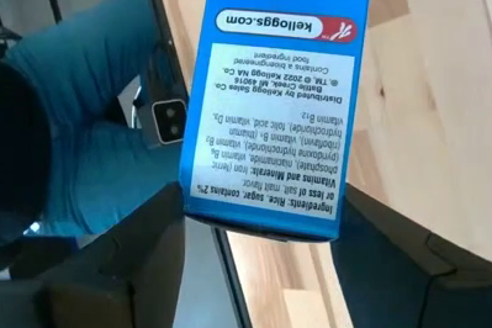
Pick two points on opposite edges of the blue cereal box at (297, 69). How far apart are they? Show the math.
Real size ≈ 4.1 cm
Endpoints: (197, 56), (357, 77)
Apparent size = √((357 - 197)² + (77 - 56)²) = 161 px
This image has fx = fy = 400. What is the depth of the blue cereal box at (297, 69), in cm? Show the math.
Depth = focal length × real size / apparent size = 400 × 4.1 / 161 = 10.2 cm
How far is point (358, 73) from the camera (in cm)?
9.7
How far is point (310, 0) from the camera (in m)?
0.10
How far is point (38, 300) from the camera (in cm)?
3.5
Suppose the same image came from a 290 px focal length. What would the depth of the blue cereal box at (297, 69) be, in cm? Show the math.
Depth = focal length × real size / apparent size = 290 × 4.1 / 161 = 7.4 cm
